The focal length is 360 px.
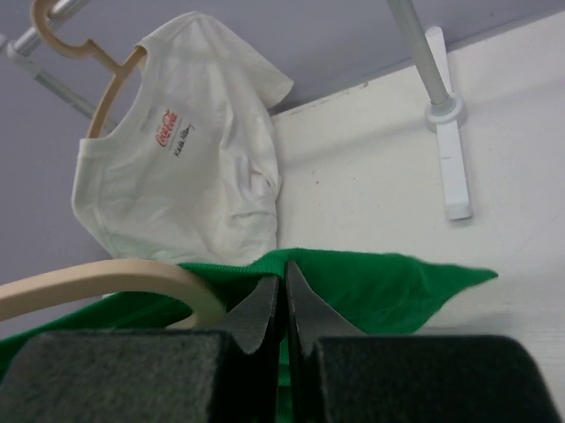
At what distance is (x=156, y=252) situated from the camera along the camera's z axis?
1.694 feet

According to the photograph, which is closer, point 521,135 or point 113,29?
point 521,135

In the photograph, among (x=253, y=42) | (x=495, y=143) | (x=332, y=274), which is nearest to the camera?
(x=332, y=274)

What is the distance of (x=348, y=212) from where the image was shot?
1.909 ft

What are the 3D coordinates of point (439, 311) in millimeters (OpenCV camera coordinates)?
(194, 124, 437)

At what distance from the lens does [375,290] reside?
0.657ft

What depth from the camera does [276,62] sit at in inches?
28.91

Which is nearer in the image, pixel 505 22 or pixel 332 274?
pixel 332 274

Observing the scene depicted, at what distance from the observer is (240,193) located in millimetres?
604

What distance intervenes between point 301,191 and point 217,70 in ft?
0.851

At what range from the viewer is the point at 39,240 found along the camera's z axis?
0.817m

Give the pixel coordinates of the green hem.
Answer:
(372,284)

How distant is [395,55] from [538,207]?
397mm

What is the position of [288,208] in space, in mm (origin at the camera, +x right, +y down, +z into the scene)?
(11, -6, 659)

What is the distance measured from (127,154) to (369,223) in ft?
1.212

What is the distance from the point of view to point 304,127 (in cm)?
73.7

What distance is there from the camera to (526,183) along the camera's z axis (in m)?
0.450

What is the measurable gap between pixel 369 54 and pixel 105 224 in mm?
553
